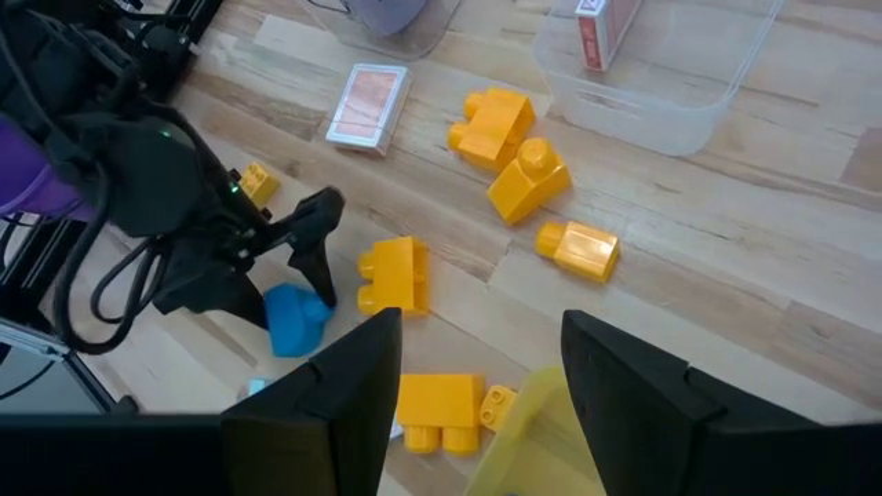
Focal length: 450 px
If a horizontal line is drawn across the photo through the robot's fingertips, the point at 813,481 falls below it.
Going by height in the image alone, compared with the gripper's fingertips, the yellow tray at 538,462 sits lower.
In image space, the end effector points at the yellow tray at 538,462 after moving down.
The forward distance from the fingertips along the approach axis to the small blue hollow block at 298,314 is 26.2 centimetres.
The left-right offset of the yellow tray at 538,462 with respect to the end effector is 6.0 centimetres right.
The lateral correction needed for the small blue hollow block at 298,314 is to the left.
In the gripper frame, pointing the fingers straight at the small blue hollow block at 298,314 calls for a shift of 14.1 centimetres left and 14.2 centimetres down.
